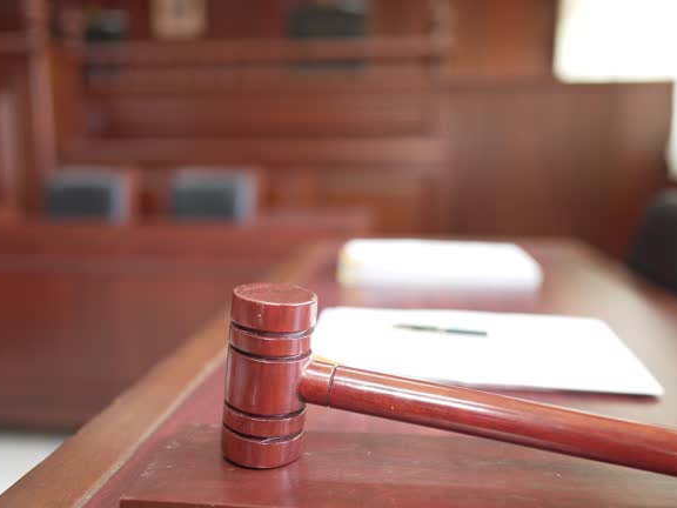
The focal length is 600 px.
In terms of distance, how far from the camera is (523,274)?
2.91 ft

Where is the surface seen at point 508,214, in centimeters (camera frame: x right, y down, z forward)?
(96, -22, 337)

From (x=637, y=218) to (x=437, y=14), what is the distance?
1676 mm

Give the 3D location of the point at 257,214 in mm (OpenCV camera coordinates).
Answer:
(-367, -180, 2737)

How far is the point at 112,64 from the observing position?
4.18m

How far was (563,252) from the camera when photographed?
47.9 inches

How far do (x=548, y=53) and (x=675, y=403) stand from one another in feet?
17.5

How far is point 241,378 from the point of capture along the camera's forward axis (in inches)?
15.1

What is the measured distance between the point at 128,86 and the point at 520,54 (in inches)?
132

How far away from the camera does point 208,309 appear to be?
1.81 meters

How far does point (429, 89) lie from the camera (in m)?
3.41

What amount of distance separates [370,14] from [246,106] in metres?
2.16

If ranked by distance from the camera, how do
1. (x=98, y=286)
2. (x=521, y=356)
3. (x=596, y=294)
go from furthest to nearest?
(x=98, y=286) > (x=596, y=294) > (x=521, y=356)

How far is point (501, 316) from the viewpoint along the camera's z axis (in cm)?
69

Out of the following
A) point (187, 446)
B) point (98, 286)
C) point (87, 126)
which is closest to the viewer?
point (187, 446)

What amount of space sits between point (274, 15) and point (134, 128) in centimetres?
208

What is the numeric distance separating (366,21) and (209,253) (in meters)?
3.15

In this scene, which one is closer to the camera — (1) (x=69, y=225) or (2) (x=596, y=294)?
(2) (x=596, y=294)

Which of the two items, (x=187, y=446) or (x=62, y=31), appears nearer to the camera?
(x=187, y=446)

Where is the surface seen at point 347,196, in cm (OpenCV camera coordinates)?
(5, -33, 342)

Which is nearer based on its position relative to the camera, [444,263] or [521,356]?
[521,356]

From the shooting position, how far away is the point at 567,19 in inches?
189

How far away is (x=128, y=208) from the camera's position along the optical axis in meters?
2.59
